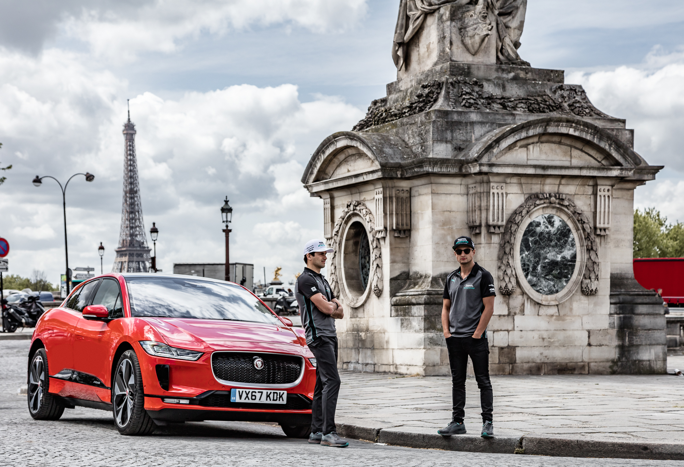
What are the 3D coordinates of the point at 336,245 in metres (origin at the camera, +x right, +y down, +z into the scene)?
(-0.10, 0.22, 16.81)

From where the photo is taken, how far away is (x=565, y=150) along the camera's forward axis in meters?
15.0

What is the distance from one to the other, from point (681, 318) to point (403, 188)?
9793mm

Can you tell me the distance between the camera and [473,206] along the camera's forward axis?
579 inches

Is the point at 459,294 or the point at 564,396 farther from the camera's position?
the point at 564,396

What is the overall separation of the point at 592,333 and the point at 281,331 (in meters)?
7.78

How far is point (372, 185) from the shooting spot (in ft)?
50.9

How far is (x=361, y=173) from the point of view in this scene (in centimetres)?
1538

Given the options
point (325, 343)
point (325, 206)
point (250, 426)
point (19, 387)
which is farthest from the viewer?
point (325, 206)

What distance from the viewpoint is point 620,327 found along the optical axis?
15.4 meters

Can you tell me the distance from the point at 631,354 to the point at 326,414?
28.8ft

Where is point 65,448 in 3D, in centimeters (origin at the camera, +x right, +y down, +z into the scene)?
(-208, 161, 723)

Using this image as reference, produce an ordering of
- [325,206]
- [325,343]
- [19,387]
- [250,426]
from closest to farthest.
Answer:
[325,343], [250,426], [19,387], [325,206]

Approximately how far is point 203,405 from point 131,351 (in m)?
0.84

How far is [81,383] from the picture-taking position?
360 inches

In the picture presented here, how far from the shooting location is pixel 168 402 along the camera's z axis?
7.93m

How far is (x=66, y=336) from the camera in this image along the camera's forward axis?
9.57 metres

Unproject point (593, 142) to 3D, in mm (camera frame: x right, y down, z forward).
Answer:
(3888, -1411, 14891)

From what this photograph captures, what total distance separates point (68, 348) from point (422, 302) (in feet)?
20.2

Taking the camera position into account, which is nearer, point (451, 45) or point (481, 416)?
point (481, 416)

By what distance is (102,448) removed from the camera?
7.19 metres

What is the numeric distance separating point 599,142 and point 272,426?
7563 millimetres

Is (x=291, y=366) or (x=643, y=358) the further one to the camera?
(x=643, y=358)
